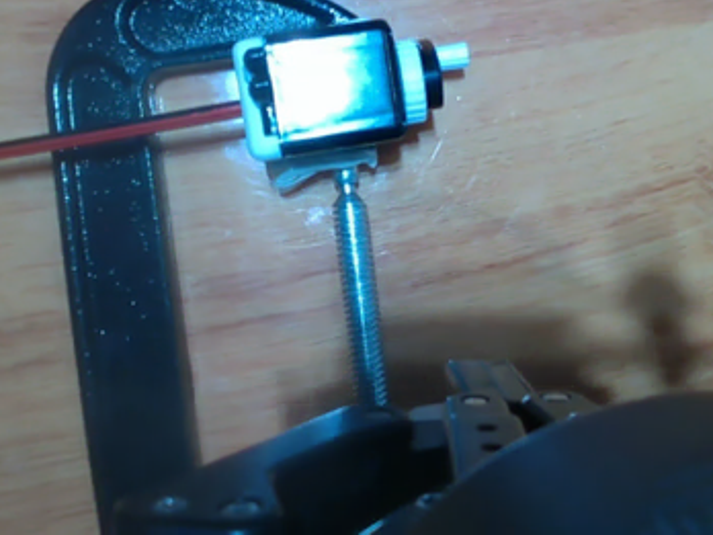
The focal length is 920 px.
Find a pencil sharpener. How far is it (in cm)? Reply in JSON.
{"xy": [339, 85], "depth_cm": 32.8}
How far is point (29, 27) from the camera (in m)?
0.414
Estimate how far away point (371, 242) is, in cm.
41.0
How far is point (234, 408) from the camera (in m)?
0.411
